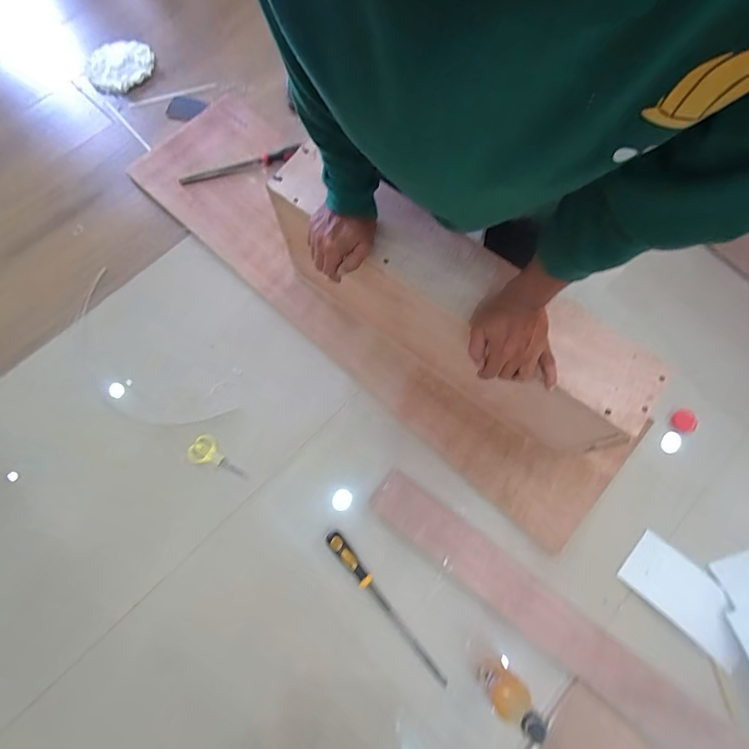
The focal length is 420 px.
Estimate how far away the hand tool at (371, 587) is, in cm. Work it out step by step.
Edges: (330, 531), (443, 686)
Physical size parallel to the image plane: about 32.9 cm
Apparent size = sqrt((443 - 330)^2 + (686 - 531)^2) = 192 px
Distance from the camera = focal length * physical size / apparent size = 420 * 32.9 / 192 = 72.0 cm
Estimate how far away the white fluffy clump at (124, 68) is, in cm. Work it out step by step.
Edges: (85, 67), (155, 67)
Physical size parallel to the image plane: about 18.6 cm
Apparent size = 155 - 85 = 70 px
Distance from the camera = focal length * physical size / apparent size = 420 * 18.6 / 70 = 111.6 cm
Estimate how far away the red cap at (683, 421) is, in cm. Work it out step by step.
Edges: (669, 421), (697, 421)
Physical size parallel to the image plane: about 5.6 cm
Apparent size = 697 - 669 = 28 px
Distance from the camera = focal length * physical size / apparent size = 420 * 5.6 / 28 = 84.0 cm
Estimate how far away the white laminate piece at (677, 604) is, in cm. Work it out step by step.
Edges: (626, 557), (739, 656)
Physical size parallel to the image plane: about 26.2 cm
Apparent size = sqrt((739 - 626)^2 + (656 - 557)^2) = 150 px
Distance from the camera = focal length * physical size / apparent size = 420 * 26.2 / 150 = 73.4 cm
